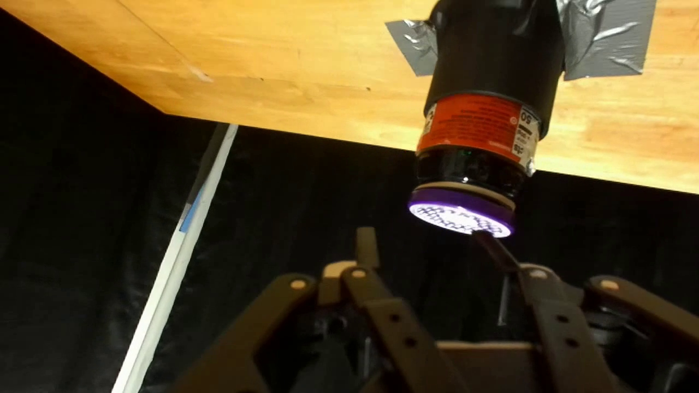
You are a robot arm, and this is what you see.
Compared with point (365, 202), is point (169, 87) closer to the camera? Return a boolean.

true

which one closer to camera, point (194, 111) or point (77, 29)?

point (77, 29)

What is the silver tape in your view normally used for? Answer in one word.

Sticking

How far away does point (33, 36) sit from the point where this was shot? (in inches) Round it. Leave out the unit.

22

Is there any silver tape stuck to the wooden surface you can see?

Yes, there is silver tape on the wooden surface.

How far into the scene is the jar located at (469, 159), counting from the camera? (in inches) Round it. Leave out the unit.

9

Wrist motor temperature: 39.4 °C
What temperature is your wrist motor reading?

39.4 °C

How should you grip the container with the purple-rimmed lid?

Firmly but gently, around its sides.

